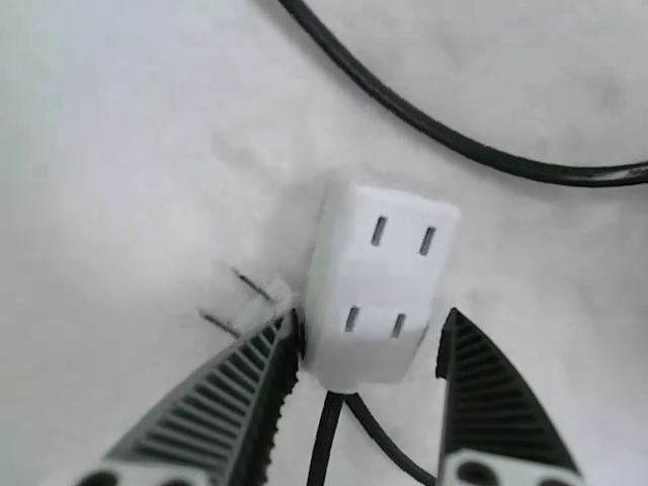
farther from camera (the white four-slot outlet block at (381,274) vs the two-prong plug at (281,296)) ... two-prong plug
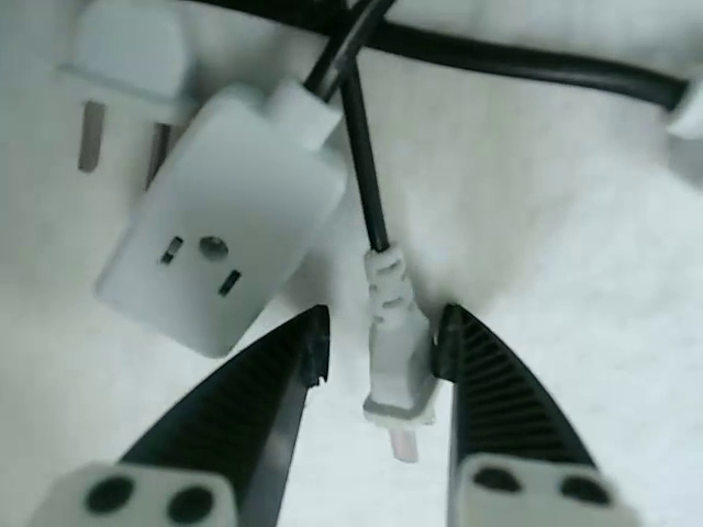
farther from camera (the surface at (549,51) vs the surface at (79,371)) ... surface at (79,371)
